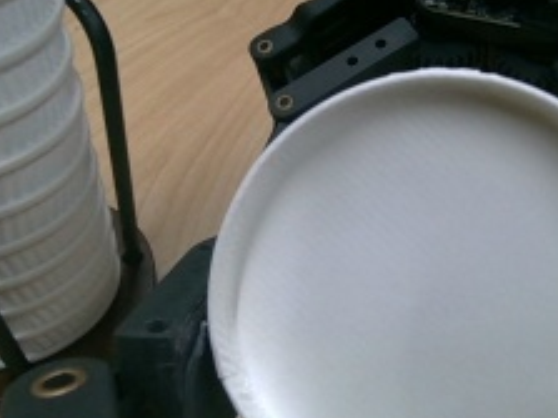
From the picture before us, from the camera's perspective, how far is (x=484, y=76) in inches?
2.63

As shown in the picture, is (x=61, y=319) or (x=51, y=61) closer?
(x=51, y=61)

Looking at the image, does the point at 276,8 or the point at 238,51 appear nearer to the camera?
the point at 238,51

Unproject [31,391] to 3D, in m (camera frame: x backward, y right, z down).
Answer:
(-0.068, -0.028, 0.021)

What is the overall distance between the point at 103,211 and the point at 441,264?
17.1cm

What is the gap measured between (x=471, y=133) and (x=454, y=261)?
17 mm

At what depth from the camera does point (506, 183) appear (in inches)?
2.71

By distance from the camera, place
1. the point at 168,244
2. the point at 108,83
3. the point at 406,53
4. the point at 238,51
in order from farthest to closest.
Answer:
the point at 238,51 > the point at 168,244 > the point at 108,83 > the point at 406,53

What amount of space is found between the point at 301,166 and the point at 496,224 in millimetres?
27

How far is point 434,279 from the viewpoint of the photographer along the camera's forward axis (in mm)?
71

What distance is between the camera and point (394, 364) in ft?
0.23

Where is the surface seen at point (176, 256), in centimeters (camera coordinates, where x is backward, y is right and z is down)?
(-27.6, -4.8, 2.3)

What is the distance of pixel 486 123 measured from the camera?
6.9cm

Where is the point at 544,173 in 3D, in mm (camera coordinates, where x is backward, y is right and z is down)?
(-68, 35, -5)

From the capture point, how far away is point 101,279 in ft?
0.73

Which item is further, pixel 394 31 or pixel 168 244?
pixel 168 244

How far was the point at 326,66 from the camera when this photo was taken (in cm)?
15.5

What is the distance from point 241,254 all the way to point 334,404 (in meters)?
0.02

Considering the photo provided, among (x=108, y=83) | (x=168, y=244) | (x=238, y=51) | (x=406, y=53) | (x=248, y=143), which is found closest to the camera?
(x=406, y=53)

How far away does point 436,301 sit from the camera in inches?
2.79

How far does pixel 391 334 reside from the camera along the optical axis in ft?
0.24

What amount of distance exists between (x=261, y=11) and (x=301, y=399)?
1.424 ft
